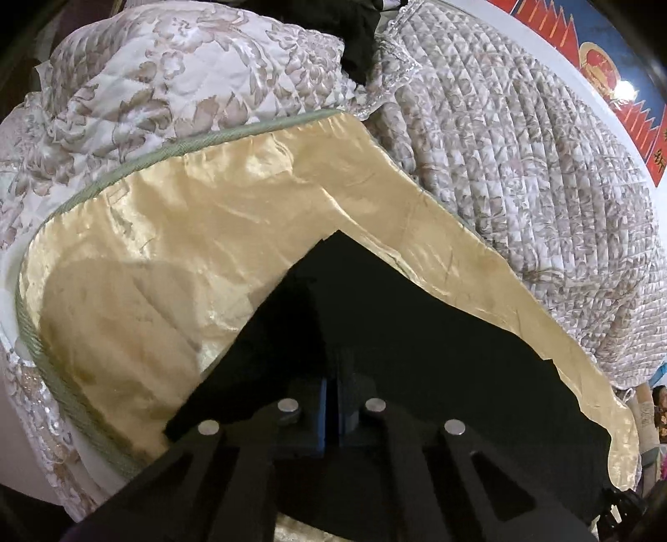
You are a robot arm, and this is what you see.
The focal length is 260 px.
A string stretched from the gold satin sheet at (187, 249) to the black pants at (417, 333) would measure 15.5cm.
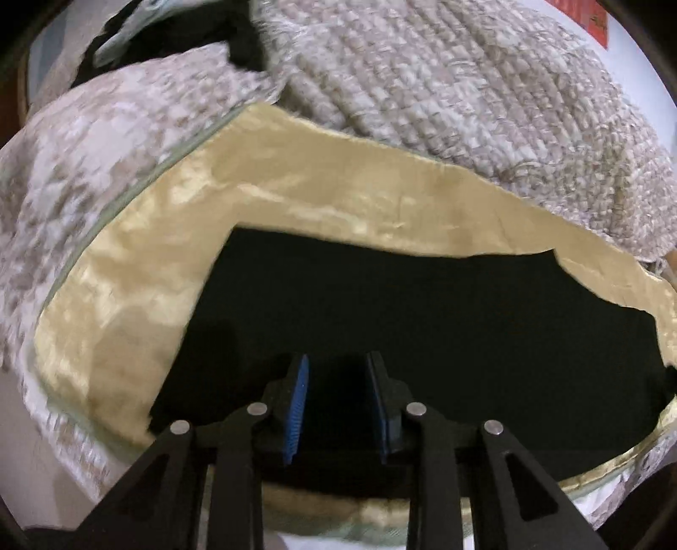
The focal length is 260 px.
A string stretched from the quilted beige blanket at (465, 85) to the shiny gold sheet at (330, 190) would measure 37.9cm.
